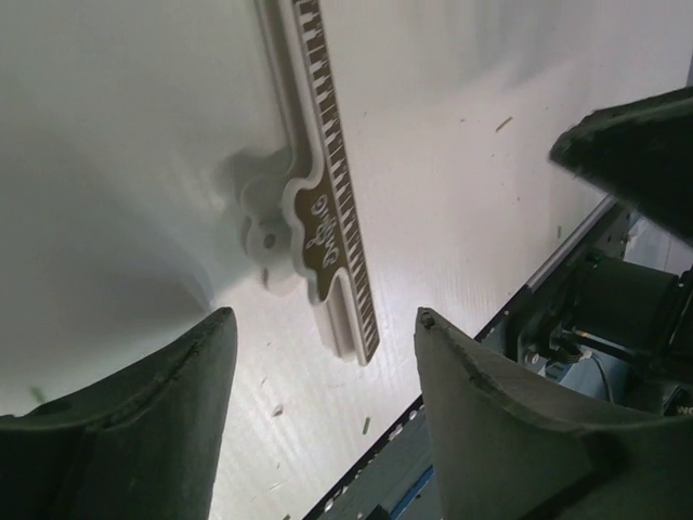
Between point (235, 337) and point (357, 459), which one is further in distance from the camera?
point (357, 459)

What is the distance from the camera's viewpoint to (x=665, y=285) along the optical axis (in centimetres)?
32.5

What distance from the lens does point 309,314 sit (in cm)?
18.3

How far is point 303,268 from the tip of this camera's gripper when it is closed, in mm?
17

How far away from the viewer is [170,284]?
0.14 metres

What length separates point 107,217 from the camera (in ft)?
0.39

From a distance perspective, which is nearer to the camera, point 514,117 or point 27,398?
point 27,398

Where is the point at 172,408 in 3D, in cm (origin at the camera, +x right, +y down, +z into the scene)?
(-3.2, 2.8, 8.5)

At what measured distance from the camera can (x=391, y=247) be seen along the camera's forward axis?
0.684 feet

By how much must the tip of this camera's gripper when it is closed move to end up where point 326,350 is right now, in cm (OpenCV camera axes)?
(-0.2, 2.0, 4.8)

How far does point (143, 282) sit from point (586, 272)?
12.88 inches

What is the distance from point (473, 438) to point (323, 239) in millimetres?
86

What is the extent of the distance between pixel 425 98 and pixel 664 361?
0.814 feet

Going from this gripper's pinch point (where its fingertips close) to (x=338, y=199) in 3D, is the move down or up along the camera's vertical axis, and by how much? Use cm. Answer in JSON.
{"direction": "up", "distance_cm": 3.9}

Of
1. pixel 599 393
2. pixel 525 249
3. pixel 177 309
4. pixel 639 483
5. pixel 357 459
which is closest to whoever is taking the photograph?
pixel 639 483

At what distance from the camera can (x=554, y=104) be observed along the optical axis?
0.28 meters

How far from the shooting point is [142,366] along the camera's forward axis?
0.307ft

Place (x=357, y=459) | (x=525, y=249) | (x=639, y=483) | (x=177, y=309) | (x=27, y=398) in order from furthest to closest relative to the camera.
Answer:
(x=525, y=249) → (x=357, y=459) → (x=177, y=309) → (x=27, y=398) → (x=639, y=483)

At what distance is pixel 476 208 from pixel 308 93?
0.13m

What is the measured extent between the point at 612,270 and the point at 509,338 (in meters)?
0.10

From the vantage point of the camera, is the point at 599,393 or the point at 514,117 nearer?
the point at 514,117

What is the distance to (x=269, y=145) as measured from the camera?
0.15m

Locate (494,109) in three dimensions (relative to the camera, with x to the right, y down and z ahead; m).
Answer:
(0.074, -0.075, 0.235)

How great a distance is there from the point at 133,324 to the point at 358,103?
10.8 cm

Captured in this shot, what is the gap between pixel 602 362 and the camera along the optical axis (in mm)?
497

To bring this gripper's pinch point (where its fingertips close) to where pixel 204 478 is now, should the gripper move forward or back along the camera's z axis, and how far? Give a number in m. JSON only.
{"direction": "back", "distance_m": 0.044}

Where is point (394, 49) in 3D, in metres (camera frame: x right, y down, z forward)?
(0.018, -0.079, 0.175)
